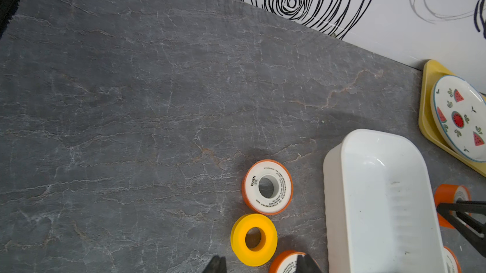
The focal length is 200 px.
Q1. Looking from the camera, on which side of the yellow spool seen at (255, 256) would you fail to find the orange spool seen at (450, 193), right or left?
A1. left

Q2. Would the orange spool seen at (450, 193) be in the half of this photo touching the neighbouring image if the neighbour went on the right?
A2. yes

